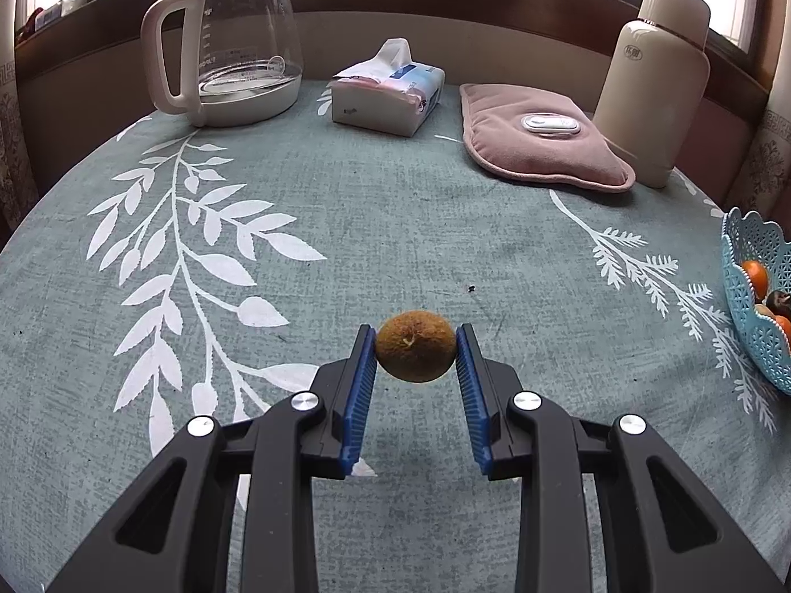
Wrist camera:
How wide is the small brown fruit at <417, 343> where the fingers would close on it?
2.6 cm.
What's the camera's distance to the small brown fruit at <417, 343>?
10.8 cm.
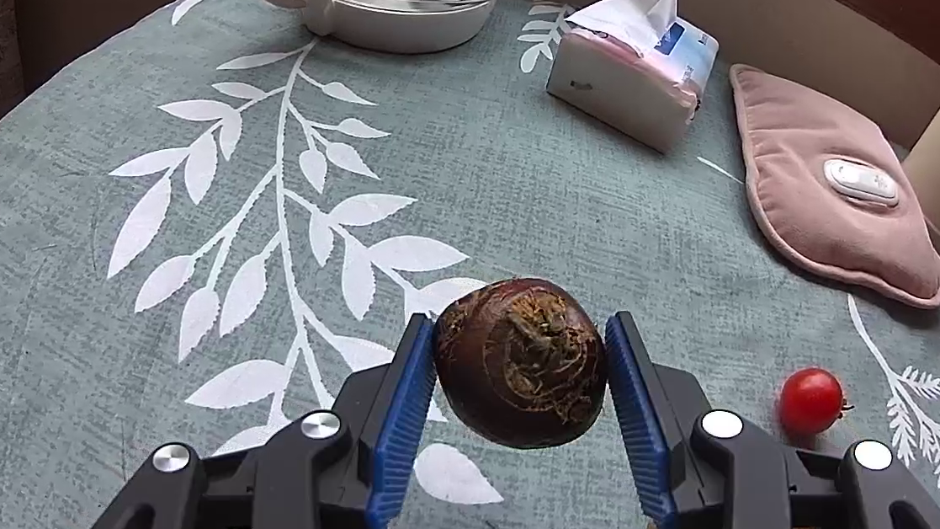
How wide is the dark brown round fruit at <518, 358> where the fingers would close on it?
3.6 cm.
What's the camera's distance to the red cherry tomato?
17.7 cm.
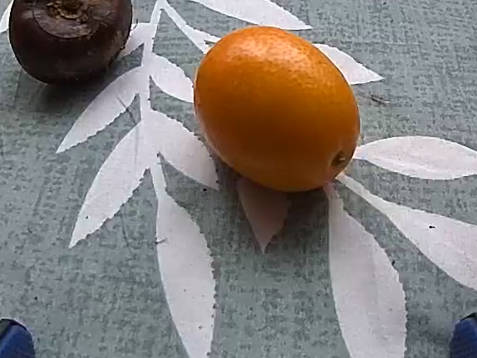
How wide is the small orange at <277, 110> where the fingers would close on it?
4.2 cm.
What's the camera's distance to the small orange at <277, 110>?
11.2 cm.
